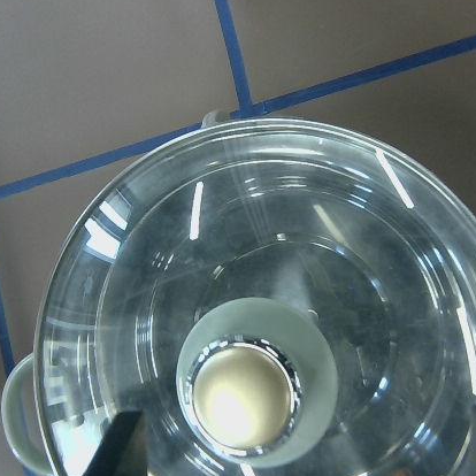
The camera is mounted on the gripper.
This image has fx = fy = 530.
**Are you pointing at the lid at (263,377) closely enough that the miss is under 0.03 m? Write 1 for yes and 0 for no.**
1

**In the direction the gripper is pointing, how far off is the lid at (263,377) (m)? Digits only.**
0.04

